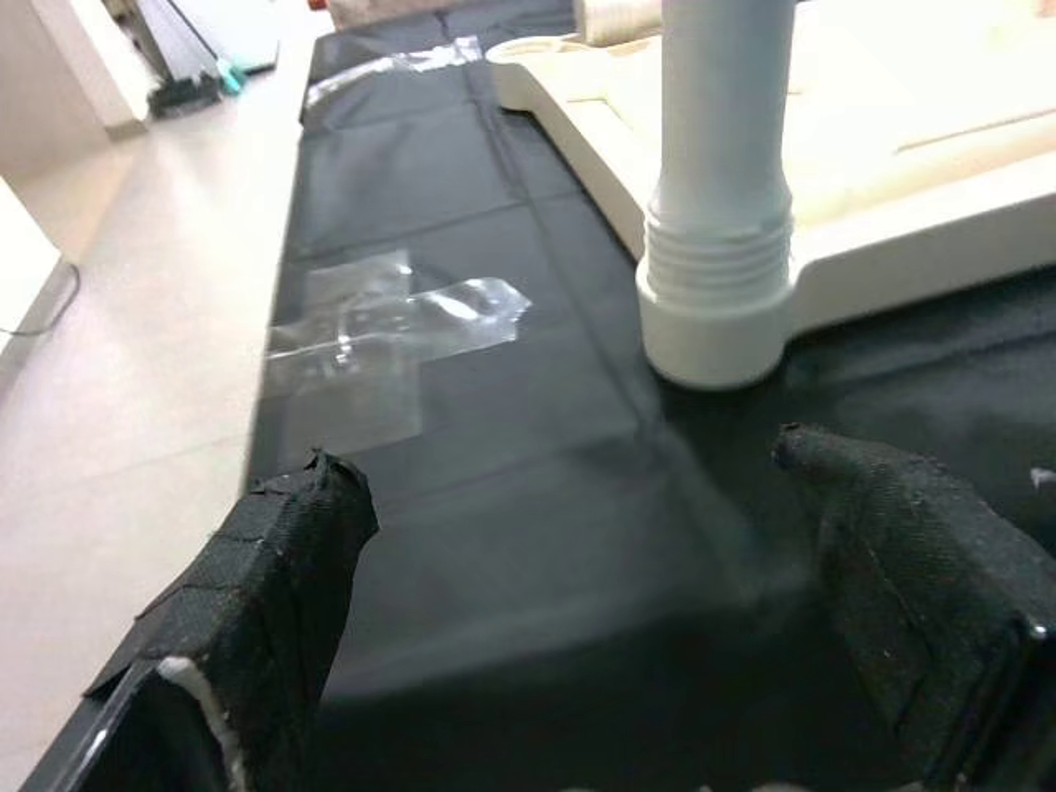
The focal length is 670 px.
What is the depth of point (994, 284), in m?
0.259
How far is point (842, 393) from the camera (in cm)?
23.2
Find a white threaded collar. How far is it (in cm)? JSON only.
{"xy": [710, 248], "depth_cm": 21.8}
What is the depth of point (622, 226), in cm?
32.7
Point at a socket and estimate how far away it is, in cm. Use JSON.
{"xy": [710, 332], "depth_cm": 23.0}
